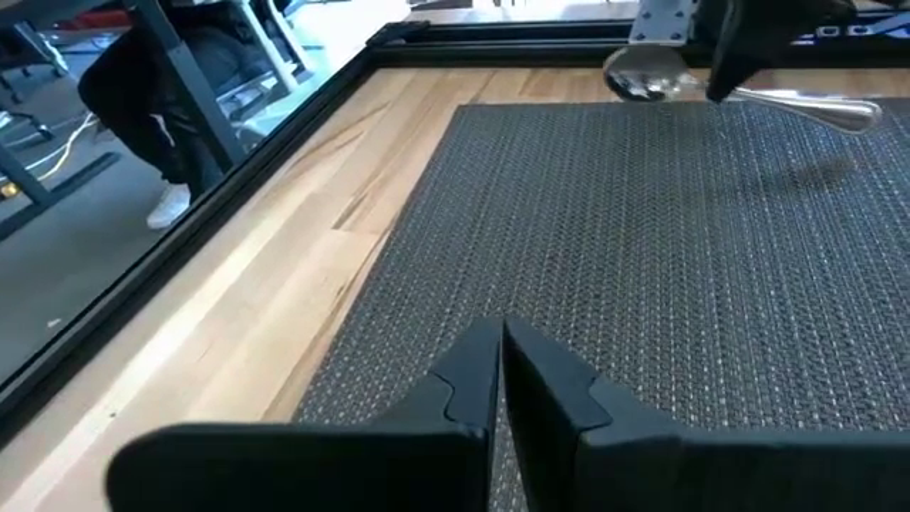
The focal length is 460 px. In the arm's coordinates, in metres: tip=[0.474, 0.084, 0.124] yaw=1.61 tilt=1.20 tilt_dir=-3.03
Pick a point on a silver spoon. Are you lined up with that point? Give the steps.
Silver spoon: pixel (839, 113)
Spot straight below the gripper: below the picture
Error right in the picture ≈ 0.235 m
Error up in the picture ≈ 0.228 m
Picture right, in the arm's axes = (cos(yaw), sin(yaw)) = (cos(1.61), sin(1.61)) = (-0.039, 0.999)
Picture up, in the arm's axes = (-sin(yaw), cos(yaw)) = (-0.999, -0.039)
Move = error right * picture right + error up * picture up = 0.235 * (-0.039, 0.999) + 0.228 * (-0.999, -0.039) = (-0.237, 0.226) m
Target = tip + move = (0.474, 0.084) + (-0.237, 0.226) = (0.237, 0.310) m
Length of the move = sqrt((-0.237)^2 + 0.226^2) = 0.327 m
Lined up (within 0.02 m)? 0.327 >= 0.02, so no
